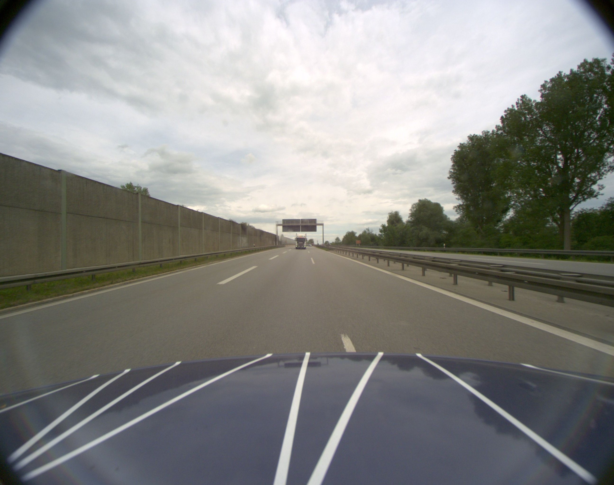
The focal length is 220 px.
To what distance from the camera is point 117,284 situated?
8.63 metres

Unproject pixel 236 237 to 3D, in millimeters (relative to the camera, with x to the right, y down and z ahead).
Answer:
(-10164, -1058, 30443)

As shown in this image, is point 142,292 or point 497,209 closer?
point 142,292

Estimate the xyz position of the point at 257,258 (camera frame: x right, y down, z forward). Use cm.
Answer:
(-516, 140, 2210)

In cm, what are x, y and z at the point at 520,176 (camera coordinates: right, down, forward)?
(3456, -1110, 3510)

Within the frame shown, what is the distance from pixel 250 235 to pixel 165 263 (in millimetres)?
25915

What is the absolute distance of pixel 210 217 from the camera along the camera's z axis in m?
22.5

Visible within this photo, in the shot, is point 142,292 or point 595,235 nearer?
point 142,292

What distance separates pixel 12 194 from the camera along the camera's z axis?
7272 mm

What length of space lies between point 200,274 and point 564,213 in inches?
2140

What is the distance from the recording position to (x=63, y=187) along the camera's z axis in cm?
878

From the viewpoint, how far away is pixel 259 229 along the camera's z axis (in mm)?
45419

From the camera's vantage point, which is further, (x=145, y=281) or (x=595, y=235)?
(x=595, y=235)

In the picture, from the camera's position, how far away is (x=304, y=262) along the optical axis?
1769 cm

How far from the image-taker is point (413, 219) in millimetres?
67253

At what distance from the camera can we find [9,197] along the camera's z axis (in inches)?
284

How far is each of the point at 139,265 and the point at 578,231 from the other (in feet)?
202

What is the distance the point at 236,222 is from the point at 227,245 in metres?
4.91

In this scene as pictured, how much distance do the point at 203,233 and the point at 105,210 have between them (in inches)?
394

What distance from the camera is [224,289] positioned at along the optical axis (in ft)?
25.8

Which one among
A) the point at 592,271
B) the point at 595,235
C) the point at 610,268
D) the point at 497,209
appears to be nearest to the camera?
the point at 592,271

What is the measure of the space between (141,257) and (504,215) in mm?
78182

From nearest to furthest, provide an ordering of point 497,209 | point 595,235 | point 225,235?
point 225,235
point 595,235
point 497,209
